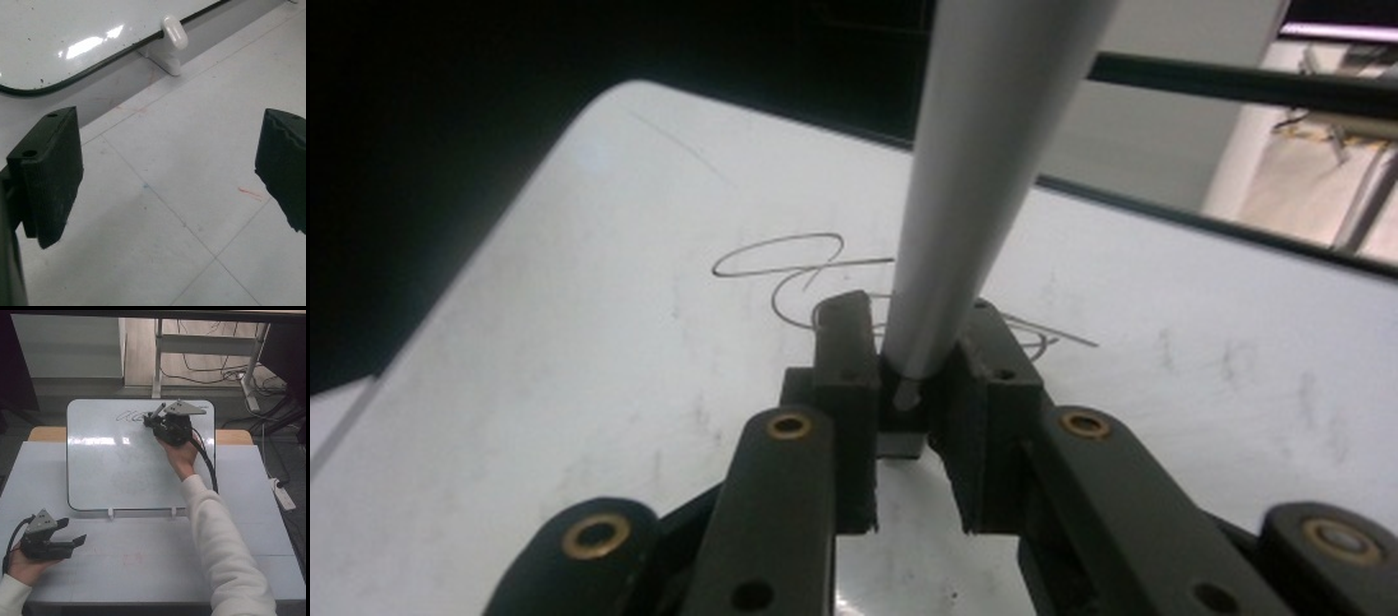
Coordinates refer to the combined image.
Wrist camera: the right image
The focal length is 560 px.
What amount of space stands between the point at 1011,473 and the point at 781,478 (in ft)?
0.113

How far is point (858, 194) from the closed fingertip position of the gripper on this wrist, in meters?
0.072

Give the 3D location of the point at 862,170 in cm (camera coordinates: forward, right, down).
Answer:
(17.4, 0.3, -4.3)

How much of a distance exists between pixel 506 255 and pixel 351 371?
12.88 inches

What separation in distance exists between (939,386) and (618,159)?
7.17 inches

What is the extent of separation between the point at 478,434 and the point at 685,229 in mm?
97

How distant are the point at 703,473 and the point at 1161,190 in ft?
4.701

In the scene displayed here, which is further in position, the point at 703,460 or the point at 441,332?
the point at 441,332

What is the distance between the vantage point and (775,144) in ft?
0.630

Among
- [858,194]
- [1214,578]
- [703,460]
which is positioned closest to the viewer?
[1214,578]

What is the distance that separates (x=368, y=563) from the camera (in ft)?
0.590

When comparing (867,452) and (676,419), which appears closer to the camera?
(867,452)

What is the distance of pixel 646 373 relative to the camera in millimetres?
165

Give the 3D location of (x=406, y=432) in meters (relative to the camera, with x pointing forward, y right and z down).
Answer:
(0.202, -0.163, 0.046)

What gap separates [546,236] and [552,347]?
5.4 centimetres

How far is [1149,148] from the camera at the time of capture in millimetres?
1280

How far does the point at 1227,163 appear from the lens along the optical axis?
4.110 feet

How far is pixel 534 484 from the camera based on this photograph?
0.534 ft

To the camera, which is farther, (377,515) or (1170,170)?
(1170,170)

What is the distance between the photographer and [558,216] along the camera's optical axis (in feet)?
0.724

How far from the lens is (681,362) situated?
163mm

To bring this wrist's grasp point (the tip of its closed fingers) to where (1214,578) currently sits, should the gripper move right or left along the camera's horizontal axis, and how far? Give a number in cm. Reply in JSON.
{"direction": "right", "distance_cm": 2.3}

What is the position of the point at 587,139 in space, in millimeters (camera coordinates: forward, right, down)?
(237, -113, -71)

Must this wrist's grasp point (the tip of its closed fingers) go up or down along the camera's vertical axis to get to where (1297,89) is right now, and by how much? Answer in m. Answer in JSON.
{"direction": "up", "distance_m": 0.286}

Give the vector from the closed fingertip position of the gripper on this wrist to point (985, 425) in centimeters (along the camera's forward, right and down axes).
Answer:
(-3.5, 1.0, 1.0)

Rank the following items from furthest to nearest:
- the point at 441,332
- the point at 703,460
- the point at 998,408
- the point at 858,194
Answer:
the point at 441,332, the point at 858,194, the point at 703,460, the point at 998,408

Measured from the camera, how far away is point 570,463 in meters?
0.160
